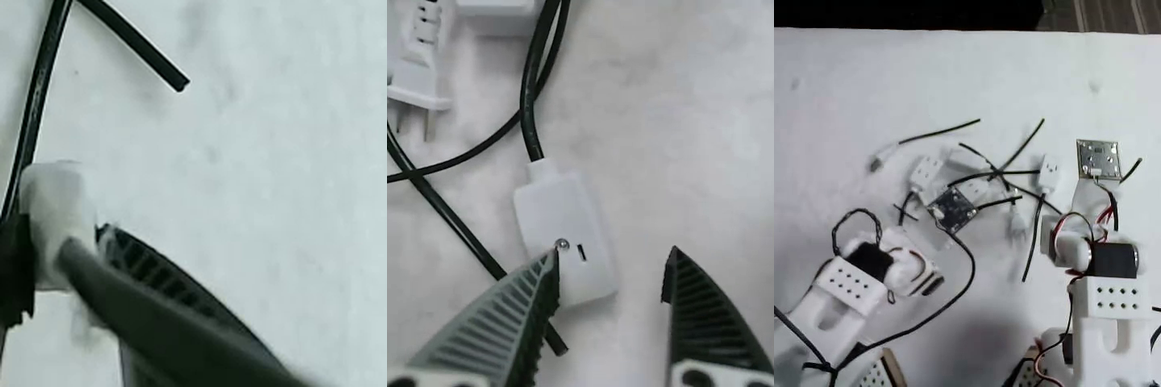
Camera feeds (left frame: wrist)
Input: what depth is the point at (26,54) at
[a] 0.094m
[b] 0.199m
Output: b
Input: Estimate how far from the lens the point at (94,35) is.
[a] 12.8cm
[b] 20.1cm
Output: b
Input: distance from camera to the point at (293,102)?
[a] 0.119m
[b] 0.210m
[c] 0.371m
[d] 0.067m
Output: b
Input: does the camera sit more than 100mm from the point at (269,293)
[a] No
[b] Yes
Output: b
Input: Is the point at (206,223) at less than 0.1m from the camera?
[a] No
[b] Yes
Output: a
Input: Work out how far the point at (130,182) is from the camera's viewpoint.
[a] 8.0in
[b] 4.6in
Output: a
